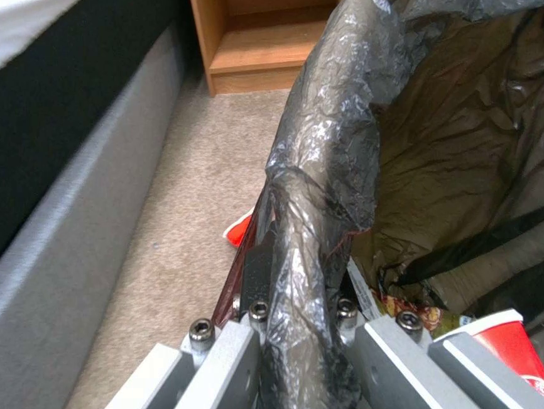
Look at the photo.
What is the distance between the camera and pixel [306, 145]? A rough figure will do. 5 inches
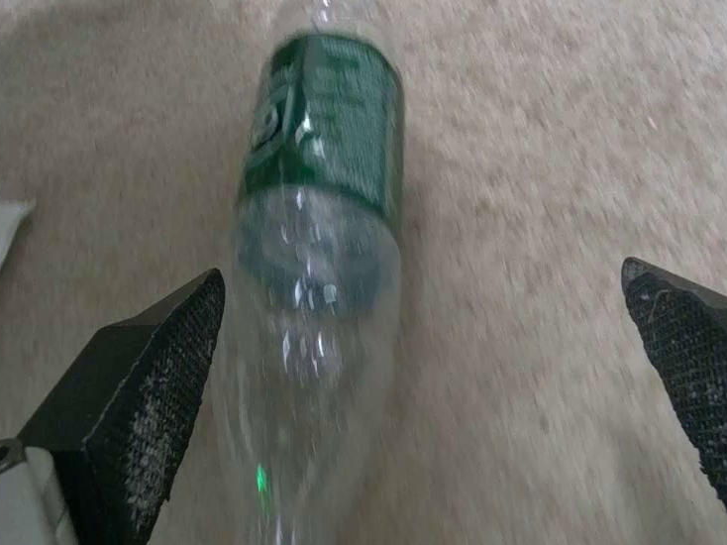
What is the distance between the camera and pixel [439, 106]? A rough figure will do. 10 inches
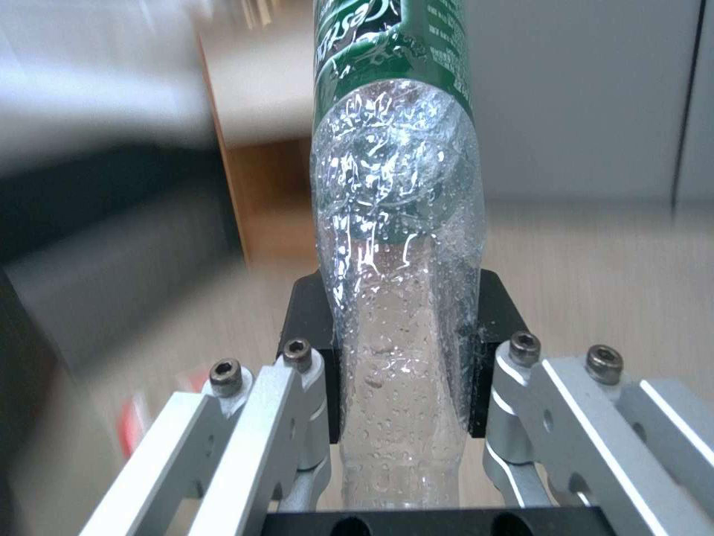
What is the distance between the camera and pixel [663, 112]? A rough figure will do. 27 inches
